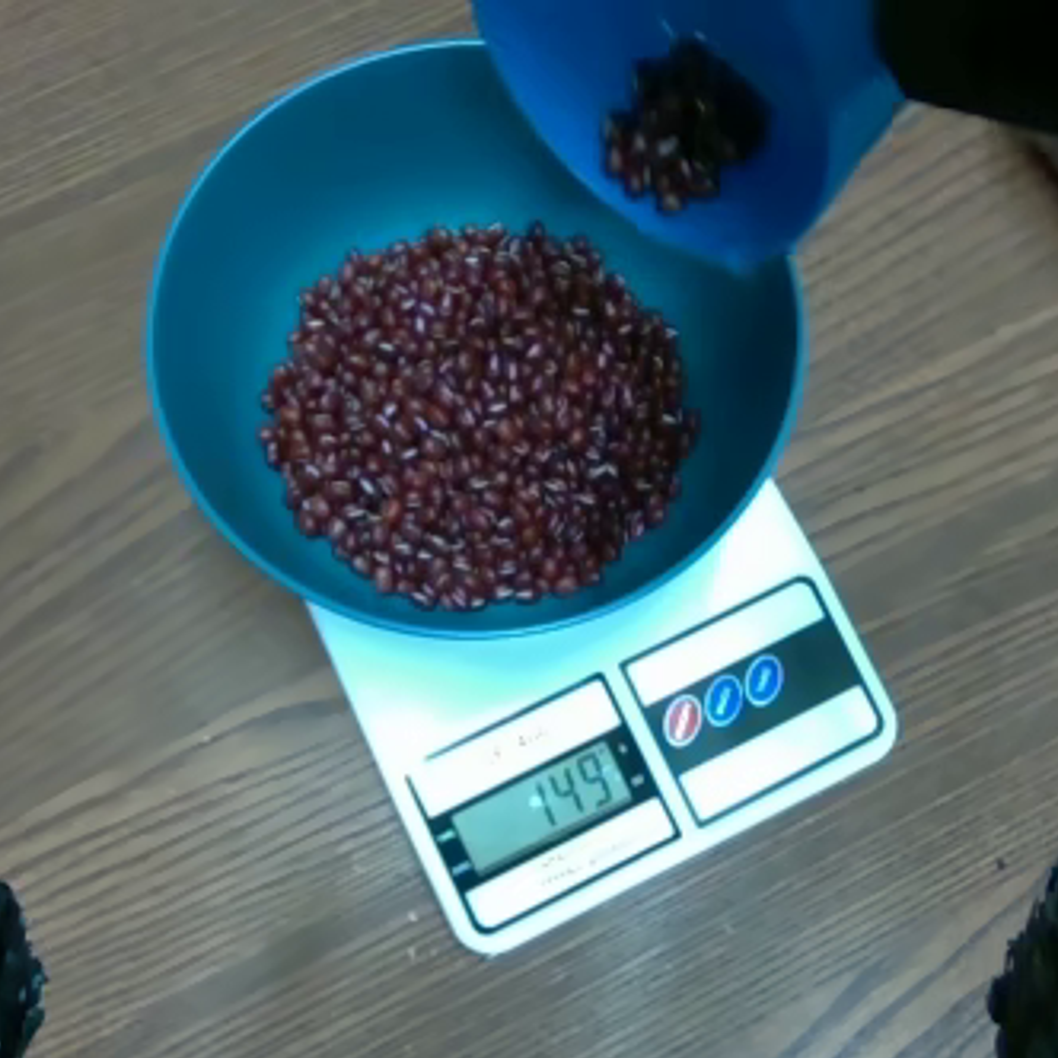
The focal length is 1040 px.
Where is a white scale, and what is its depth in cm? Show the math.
Pixel: (603, 744)
Edge pixels: (390, 789), (828, 583)
Apparent size = √((828 - 390)² + (789 - 583)²) = 484 px
Actual size ≈ 15.3 cm
Depth = focal length × actual size / apparent size = 1040 × 15.3 / 484 = 32.9 cm
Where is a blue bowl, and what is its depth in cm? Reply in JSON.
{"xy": [390, 148], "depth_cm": 30.8}
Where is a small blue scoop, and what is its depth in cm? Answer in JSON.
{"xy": [568, 46], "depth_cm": 20.8}
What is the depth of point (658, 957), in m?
0.322
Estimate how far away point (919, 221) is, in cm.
39.3
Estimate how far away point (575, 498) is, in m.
0.307
